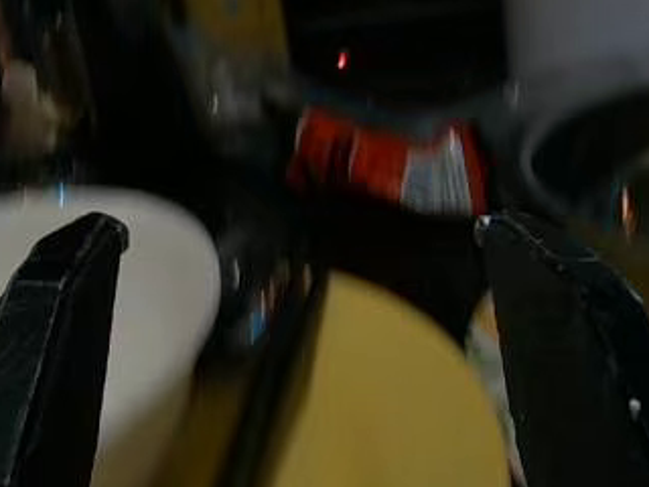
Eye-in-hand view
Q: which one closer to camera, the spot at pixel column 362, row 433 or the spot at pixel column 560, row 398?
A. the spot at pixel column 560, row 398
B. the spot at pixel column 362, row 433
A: A
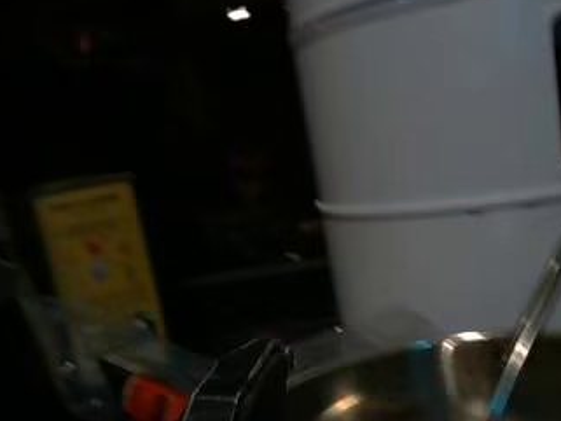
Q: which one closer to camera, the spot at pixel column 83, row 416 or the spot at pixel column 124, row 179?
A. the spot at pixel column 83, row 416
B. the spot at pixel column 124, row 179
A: A
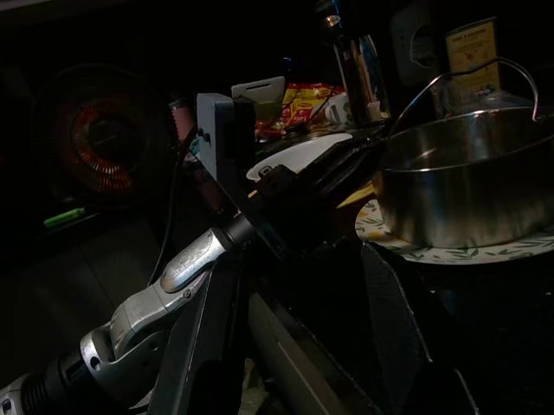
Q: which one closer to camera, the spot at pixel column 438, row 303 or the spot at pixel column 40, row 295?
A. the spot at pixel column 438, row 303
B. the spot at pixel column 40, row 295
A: A
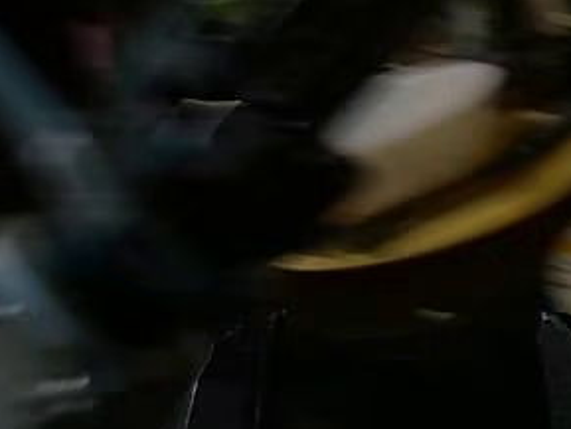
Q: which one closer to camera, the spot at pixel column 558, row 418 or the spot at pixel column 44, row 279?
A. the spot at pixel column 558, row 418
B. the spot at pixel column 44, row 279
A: A
